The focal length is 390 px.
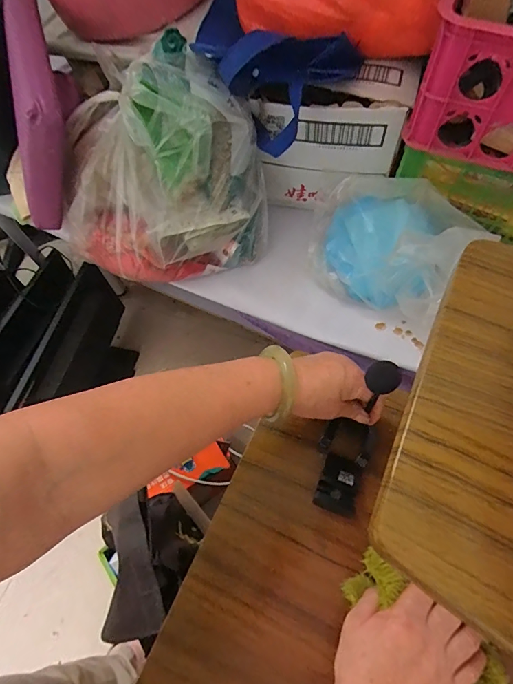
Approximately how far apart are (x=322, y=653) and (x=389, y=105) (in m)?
0.703

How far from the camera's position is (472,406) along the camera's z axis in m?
0.218

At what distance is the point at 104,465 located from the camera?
10.14 inches

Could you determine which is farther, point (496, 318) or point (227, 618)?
point (227, 618)

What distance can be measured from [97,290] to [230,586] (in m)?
0.930

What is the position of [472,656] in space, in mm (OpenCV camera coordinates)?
(181, 263, 327)

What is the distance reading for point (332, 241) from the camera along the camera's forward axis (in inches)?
27.69

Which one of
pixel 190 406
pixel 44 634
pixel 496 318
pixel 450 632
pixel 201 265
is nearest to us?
pixel 496 318

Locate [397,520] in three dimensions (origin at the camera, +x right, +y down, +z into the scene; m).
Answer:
(0.070, 0.088, 0.192)

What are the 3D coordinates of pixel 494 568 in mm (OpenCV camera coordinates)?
(111, 106, 182)

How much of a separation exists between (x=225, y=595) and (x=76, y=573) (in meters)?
0.880

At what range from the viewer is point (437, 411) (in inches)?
8.53

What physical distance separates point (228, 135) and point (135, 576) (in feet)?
2.163

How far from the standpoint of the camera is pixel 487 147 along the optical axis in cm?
55.1

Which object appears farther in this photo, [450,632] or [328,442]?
[328,442]

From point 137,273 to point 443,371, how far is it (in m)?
0.616

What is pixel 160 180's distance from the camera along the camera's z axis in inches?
24.38

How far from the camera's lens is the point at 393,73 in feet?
2.028

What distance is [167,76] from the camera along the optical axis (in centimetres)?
54.5

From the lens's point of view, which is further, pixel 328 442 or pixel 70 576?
pixel 70 576

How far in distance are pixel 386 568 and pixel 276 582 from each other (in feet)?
0.352

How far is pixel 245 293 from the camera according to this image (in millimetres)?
774

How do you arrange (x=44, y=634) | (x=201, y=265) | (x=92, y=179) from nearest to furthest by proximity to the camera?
(x=92, y=179) → (x=201, y=265) → (x=44, y=634)
